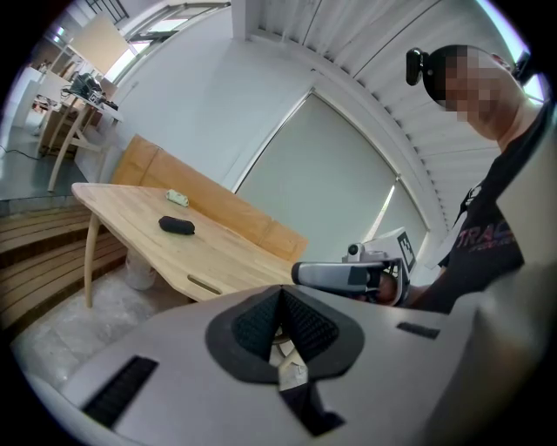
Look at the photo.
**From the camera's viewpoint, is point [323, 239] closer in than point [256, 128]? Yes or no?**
No.

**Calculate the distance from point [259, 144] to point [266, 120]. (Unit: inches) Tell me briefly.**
10.1in

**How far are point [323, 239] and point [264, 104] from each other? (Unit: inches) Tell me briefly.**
About 61.2in, straight-line.

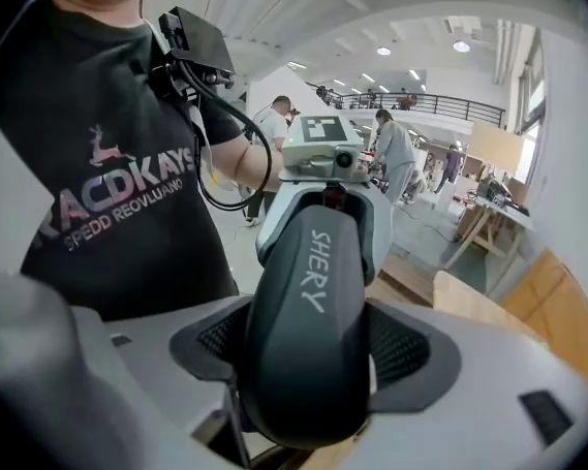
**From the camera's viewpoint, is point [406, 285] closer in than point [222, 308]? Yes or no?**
No.

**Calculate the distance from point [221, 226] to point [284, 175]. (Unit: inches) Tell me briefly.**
87.9in

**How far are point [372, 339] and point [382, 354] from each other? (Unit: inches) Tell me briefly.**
About 0.5in, straight-line.

